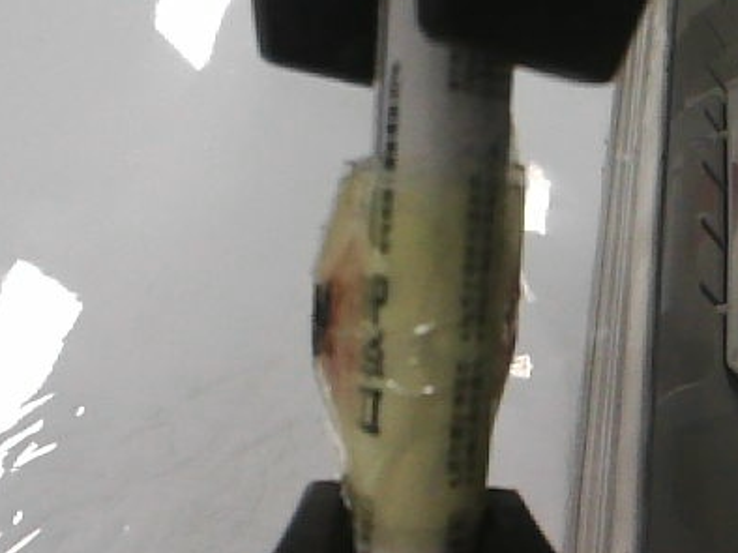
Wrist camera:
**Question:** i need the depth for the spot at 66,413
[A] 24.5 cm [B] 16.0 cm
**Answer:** [A] 24.5 cm

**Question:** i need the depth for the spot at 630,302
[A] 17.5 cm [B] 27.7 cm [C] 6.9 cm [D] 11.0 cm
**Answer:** [B] 27.7 cm

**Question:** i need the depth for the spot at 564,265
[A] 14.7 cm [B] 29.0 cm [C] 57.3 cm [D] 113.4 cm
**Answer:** [B] 29.0 cm

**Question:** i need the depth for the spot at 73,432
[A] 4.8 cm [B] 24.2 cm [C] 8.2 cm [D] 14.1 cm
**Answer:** [B] 24.2 cm

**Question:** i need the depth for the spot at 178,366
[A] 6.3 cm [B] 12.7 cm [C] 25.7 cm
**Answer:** [C] 25.7 cm

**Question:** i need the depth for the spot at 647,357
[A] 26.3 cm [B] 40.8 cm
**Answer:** [A] 26.3 cm

